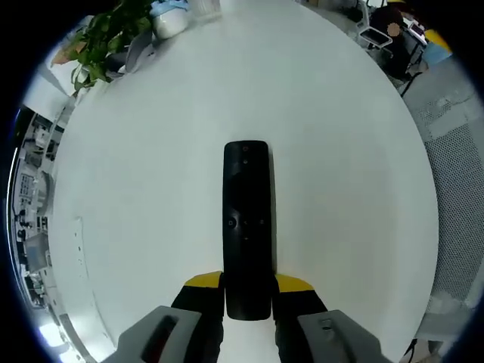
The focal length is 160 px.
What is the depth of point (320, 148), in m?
0.136
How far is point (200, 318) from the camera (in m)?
0.053
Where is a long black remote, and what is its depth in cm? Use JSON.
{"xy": [246, 211], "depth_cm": 11.3}
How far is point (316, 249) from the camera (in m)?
0.123
